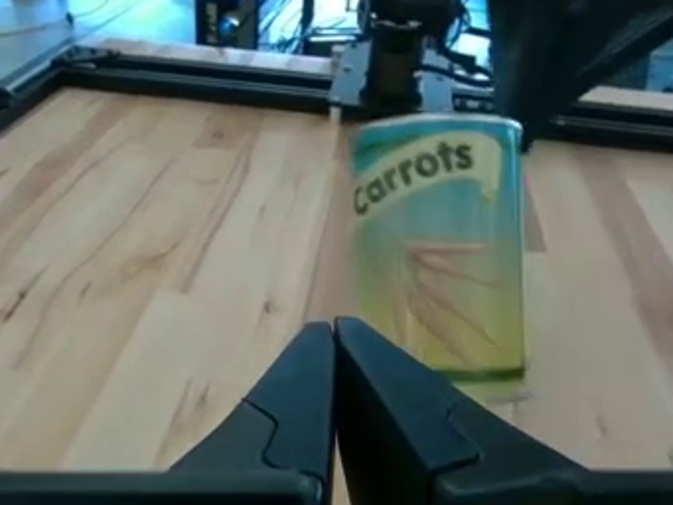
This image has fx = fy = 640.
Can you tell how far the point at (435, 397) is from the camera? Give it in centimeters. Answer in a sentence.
The point at (435, 397) appears at a camera distance of 7.6 cm.
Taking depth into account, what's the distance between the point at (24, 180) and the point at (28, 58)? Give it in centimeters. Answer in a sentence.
The segment joining the point at (24, 180) and the point at (28, 58) has a length of 297.4 cm.
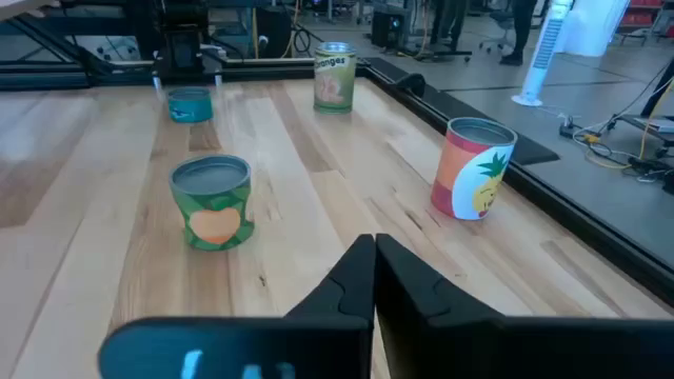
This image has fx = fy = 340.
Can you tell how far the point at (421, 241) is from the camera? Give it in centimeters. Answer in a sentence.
The point at (421, 241) appears at a camera distance of 31.7 cm.
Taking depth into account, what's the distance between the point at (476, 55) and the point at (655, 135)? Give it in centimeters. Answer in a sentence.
The segment joining the point at (476, 55) and the point at (655, 135) has a length of 293.9 cm.
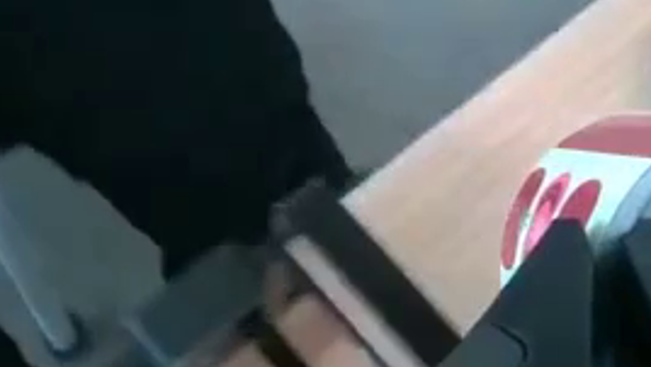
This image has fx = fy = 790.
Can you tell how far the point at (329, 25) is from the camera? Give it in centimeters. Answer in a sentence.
The point at (329, 25) appears at a camera distance of 122.8 cm.
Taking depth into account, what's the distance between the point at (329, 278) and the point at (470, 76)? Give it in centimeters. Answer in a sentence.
The segment joining the point at (329, 278) and the point at (470, 76) has a length of 107.7 cm.
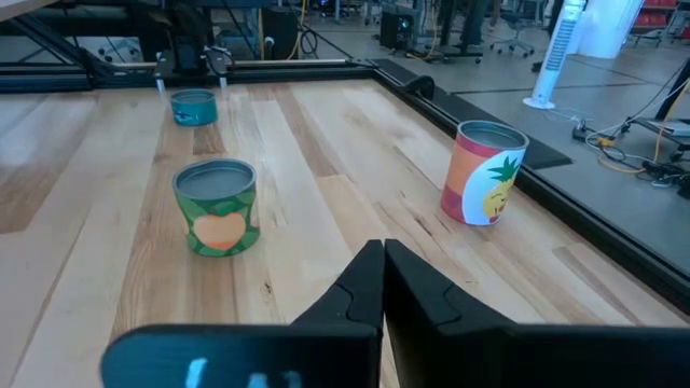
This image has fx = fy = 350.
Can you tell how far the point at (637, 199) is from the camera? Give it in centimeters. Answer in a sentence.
The point at (637, 199) appears at a camera distance of 221.0 cm.
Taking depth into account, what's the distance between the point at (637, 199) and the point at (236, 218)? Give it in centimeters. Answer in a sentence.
The segment joining the point at (637, 199) and the point at (236, 218) has a length of 275.4 cm.
